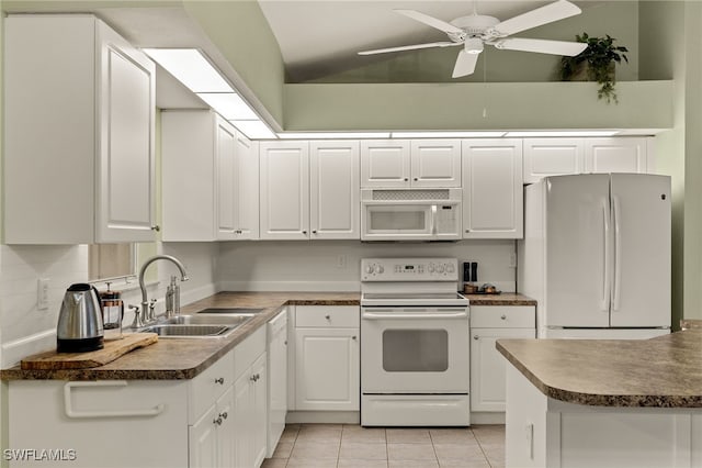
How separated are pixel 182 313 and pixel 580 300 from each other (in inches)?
100.0

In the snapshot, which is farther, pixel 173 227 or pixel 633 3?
pixel 633 3

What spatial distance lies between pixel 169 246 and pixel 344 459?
170cm

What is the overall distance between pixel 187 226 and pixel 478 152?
7.45ft

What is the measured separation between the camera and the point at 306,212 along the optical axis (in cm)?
457

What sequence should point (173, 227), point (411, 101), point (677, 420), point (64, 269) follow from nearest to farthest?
point (677, 420) < point (64, 269) < point (173, 227) < point (411, 101)

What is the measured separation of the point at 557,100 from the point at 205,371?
3303 millimetres

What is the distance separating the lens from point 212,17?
90.1 inches

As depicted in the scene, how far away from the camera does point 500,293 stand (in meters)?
4.66

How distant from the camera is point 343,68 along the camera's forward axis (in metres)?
4.73

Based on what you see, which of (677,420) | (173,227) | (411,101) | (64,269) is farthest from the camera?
(411,101)

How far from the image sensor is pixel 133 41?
2.26 meters

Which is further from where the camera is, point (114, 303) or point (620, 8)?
point (620, 8)

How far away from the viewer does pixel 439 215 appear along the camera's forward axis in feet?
14.6

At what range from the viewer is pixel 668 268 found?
3.88 m

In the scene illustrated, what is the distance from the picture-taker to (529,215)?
172 inches

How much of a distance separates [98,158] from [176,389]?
2.70 ft

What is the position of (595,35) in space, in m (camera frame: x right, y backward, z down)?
(1.97, -4.73, -1.60)

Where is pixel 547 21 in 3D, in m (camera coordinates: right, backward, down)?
(0.90, -2.70, -0.97)

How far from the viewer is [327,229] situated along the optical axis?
15.0ft

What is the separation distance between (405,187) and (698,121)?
208cm

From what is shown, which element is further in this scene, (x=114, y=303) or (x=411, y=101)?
(x=411, y=101)

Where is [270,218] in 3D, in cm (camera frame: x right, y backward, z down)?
(-63, -457, -12)
